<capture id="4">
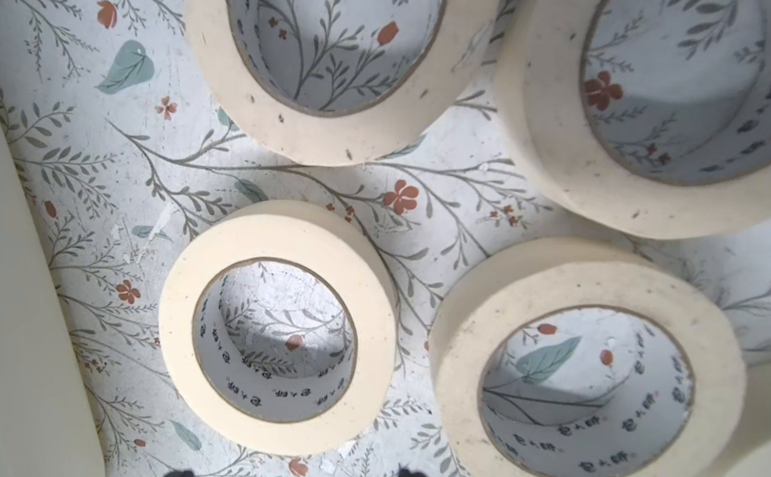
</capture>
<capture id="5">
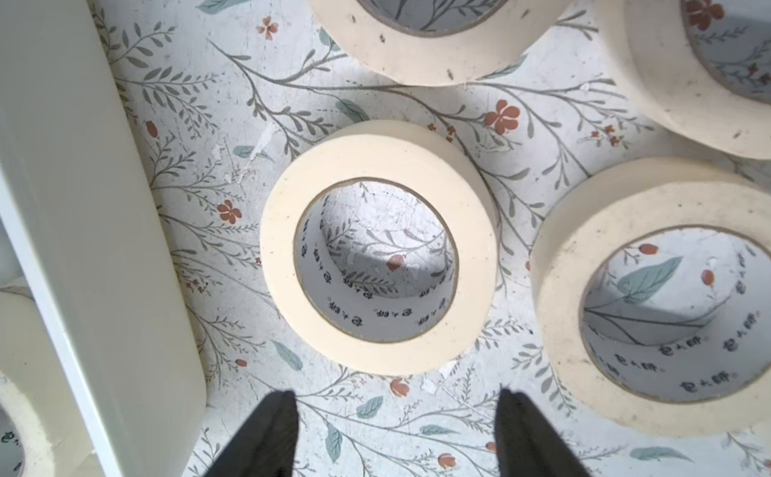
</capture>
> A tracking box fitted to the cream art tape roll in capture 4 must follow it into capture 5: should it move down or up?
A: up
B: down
A
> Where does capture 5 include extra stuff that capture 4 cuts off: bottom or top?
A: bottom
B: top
A
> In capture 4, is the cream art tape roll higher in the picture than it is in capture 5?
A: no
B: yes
A
